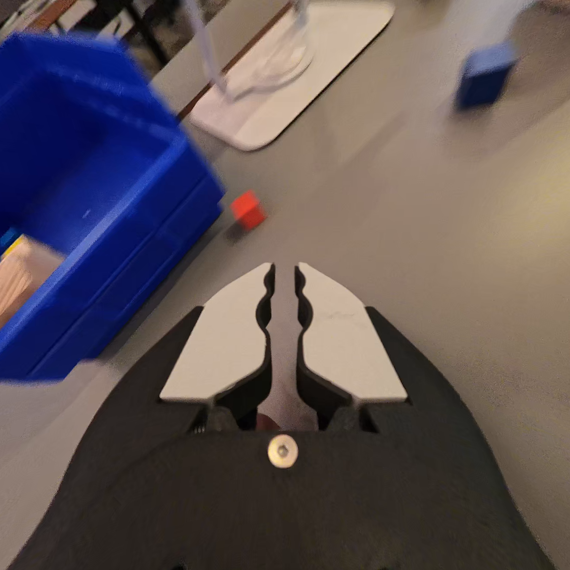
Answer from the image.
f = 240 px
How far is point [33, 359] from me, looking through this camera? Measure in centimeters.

17 cm

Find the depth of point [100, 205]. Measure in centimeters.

27 cm

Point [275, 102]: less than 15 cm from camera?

no

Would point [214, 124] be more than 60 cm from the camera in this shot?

no

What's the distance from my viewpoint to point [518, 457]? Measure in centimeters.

11 cm

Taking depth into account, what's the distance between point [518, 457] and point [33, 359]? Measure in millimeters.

292 mm

